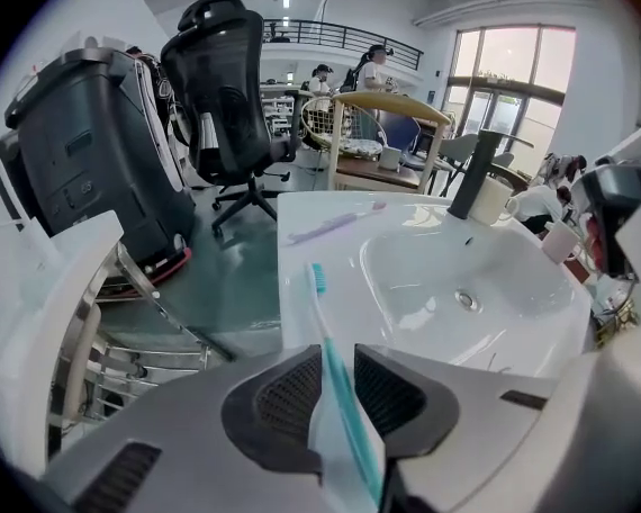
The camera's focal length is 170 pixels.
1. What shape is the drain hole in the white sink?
The drain hole is round.
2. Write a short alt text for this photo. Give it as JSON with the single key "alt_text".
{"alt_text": "A gripper holds a teal toothbrush beside a white sink in a bright room with chairs and people in the background."}
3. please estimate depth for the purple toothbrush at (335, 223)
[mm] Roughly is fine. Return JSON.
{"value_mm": 223}
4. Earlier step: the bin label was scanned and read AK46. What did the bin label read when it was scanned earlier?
AK46
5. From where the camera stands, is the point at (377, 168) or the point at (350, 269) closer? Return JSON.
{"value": "point at (350, 269)"}
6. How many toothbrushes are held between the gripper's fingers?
Just one
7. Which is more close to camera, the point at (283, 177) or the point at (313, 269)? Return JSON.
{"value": "point at (313, 269)"}
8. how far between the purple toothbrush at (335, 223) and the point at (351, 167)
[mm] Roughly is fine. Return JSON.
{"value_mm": 536}
